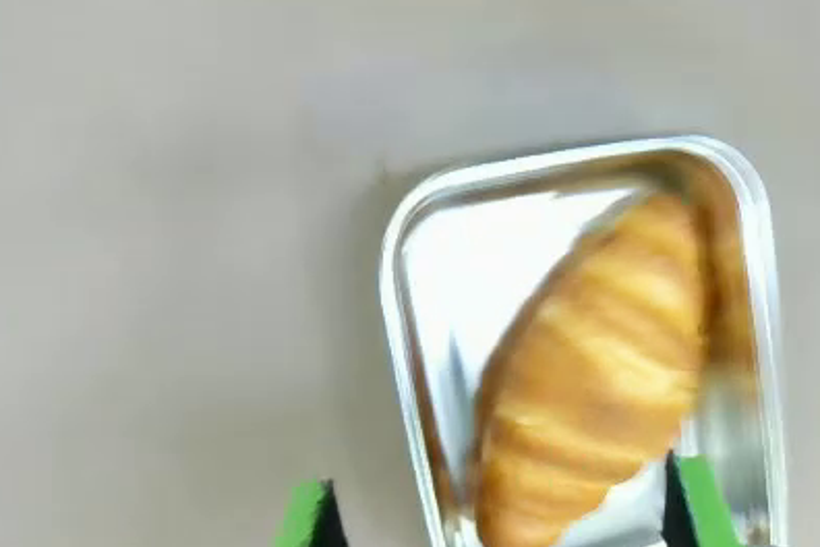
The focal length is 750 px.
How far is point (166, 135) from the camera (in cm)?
25.4
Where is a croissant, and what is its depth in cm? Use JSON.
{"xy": [597, 365], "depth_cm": 25.0}
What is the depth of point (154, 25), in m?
0.25
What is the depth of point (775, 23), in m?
0.30
